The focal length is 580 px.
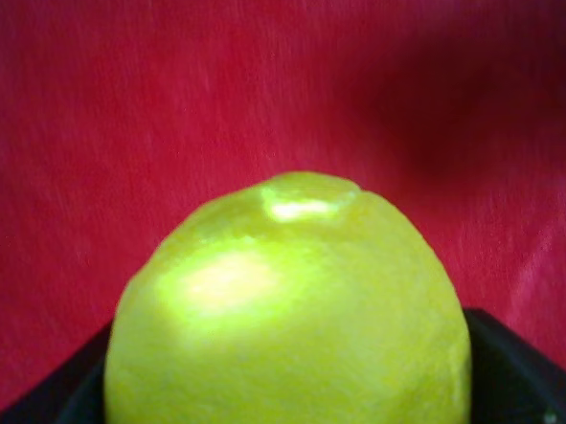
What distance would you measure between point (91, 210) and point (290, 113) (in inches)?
3.93

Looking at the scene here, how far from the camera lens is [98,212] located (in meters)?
0.26

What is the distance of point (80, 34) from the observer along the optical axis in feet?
0.81

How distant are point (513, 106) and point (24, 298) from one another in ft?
0.77

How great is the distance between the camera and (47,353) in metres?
0.28

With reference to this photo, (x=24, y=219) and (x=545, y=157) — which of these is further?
(x=24, y=219)

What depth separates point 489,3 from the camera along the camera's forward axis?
0.23 metres

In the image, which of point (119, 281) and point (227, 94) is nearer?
point (227, 94)

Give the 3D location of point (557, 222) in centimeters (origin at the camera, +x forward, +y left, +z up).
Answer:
(25.1, -11.7, -0.4)

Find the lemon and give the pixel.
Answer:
(285,312)

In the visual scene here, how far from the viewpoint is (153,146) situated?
0.836ft

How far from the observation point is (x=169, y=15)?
24.3cm

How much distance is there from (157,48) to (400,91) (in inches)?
4.10

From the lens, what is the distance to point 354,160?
9.88 inches

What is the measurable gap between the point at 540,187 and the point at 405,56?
0.08 metres

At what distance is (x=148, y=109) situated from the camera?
252mm

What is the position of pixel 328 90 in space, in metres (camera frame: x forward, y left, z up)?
(0.246, -0.019, 0.051)
